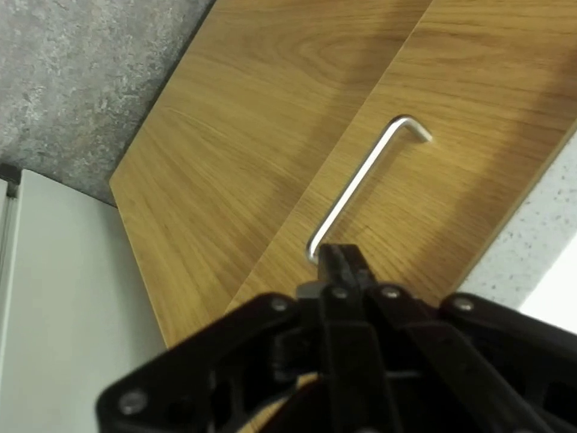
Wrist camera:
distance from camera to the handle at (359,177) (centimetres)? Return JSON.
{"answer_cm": 29.5}
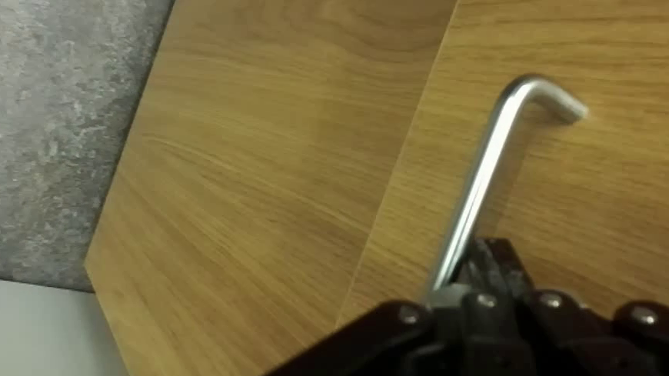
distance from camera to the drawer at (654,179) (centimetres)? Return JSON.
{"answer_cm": 15.8}
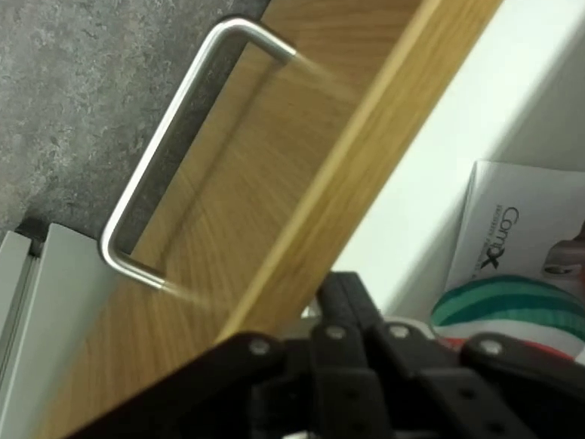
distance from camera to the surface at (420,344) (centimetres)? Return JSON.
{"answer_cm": 12.7}
